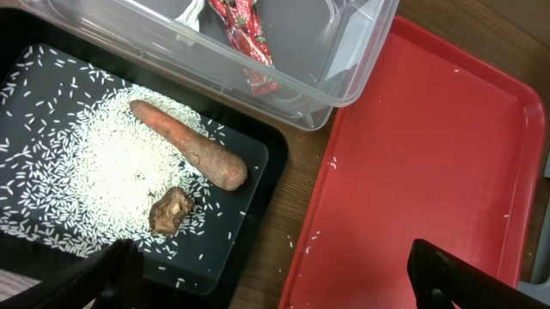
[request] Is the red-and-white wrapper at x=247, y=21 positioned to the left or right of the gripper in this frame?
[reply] Left, no doubt.
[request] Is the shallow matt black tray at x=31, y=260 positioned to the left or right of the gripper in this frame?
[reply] Left, no doubt.
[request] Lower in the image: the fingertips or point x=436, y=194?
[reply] The fingertips are lower in the image.
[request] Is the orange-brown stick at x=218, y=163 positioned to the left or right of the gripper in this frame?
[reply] Left, no doubt.
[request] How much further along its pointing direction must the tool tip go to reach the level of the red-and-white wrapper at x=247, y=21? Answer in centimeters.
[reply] 25.2 cm ahead.
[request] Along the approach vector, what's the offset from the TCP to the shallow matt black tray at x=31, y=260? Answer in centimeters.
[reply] Roughly 10.4 cm.
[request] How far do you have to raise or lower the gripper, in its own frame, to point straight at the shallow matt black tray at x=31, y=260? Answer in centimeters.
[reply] It's 11.5 cm down in the gripper's frame.
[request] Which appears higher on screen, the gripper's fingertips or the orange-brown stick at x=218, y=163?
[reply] In the frame, the orange-brown stick at x=218, y=163 appears higher than the gripper's fingertips.
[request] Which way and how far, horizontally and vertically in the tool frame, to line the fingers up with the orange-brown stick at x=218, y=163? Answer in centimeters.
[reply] You'd move 5.1 cm left and 4.7 cm down.
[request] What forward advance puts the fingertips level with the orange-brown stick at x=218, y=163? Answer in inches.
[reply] The orange-brown stick at x=218, y=163 is 6.1 in ahead.
